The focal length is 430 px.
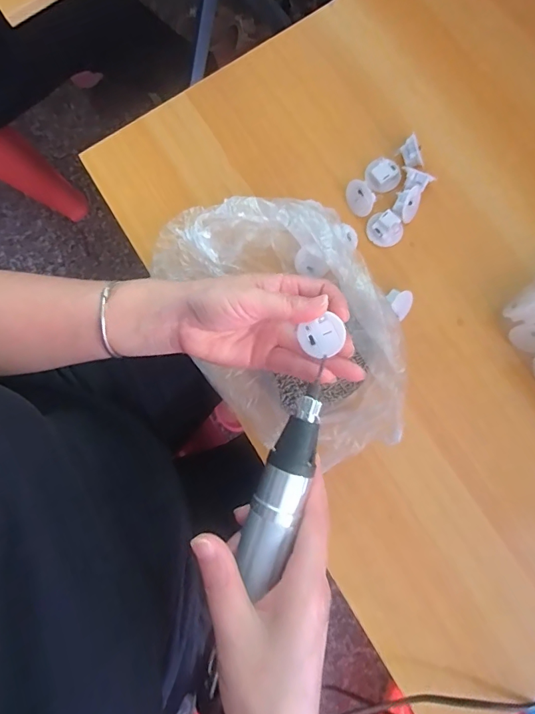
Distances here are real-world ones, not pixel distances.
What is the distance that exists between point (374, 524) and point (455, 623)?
96 millimetres

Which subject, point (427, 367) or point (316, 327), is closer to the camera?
point (316, 327)

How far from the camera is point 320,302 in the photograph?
280 millimetres

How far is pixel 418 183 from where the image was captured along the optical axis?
364 mm

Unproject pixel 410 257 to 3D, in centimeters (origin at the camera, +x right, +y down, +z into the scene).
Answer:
(13.3, -9.5, 38.2)

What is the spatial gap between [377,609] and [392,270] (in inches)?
11.11

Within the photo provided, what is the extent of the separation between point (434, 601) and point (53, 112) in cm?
124.5

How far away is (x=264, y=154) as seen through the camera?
40.4 cm

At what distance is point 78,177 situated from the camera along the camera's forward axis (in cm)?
96.8

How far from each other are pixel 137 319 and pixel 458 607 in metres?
0.333

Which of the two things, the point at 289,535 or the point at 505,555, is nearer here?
the point at 289,535

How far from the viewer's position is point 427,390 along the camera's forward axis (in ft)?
1.230

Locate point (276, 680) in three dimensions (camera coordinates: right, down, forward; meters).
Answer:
(0.006, 0.154, 0.233)

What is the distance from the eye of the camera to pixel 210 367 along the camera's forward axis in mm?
357

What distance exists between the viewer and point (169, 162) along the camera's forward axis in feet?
1.333

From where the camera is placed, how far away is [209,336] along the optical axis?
309 millimetres

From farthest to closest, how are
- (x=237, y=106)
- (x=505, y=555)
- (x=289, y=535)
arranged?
(x=237, y=106), (x=505, y=555), (x=289, y=535)

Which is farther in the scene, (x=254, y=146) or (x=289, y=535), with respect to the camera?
(x=254, y=146)

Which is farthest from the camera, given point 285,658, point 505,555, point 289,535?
point 505,555

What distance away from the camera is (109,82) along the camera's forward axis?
38.40 inches

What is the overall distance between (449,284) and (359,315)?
115 millimetres

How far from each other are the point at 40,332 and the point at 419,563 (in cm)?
34.3

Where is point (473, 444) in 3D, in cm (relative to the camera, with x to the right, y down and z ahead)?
(17.5, 6.8, 36.9)
